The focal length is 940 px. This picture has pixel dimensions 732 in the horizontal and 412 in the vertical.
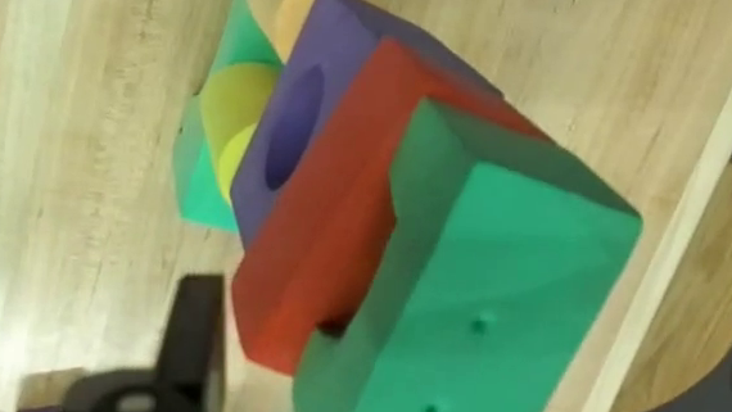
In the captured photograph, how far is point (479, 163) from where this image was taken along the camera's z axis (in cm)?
16.3

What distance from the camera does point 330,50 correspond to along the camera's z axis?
26.3 cm

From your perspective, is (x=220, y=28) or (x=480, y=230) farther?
(x=220, y=28)

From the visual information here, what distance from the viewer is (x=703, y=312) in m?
1.035

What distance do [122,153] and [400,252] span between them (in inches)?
11.95

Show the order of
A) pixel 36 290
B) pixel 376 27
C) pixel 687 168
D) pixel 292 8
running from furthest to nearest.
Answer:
pixel 687 168
pixel 36 290
pixel 292 8
pixel 376 27

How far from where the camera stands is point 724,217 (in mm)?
985

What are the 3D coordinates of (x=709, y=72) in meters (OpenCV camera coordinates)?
(0.186, -0.073, 0.525)

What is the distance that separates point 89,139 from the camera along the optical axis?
449 mm

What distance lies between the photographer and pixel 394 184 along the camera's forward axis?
19.3 centimetres

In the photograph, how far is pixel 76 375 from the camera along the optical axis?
1.621ft

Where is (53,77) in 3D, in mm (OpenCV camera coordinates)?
(-147, -60, 435)

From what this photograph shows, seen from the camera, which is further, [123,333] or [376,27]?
[123,333]

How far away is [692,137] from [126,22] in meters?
0.315

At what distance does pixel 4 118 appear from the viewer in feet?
1.431

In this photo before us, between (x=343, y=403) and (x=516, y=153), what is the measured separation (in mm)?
59

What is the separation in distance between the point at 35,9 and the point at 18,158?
72 millimetres

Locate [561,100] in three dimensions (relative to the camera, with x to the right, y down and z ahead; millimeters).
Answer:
(103, -56, 507)

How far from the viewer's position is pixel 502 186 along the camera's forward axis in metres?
0.166

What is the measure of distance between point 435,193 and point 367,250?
1.39 inches

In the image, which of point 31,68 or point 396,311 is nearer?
point 396,311

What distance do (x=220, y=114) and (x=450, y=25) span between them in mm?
171

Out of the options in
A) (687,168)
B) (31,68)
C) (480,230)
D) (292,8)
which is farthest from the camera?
(687,168)
